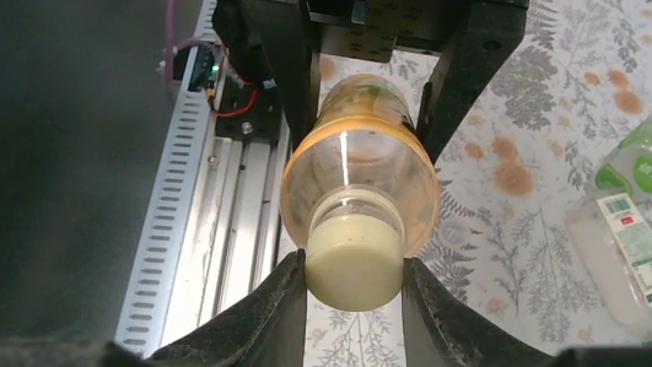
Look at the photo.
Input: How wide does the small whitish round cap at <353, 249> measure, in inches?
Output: 1.1 inches wide.
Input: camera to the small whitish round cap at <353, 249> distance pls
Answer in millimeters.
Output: 135 millimeters or so.
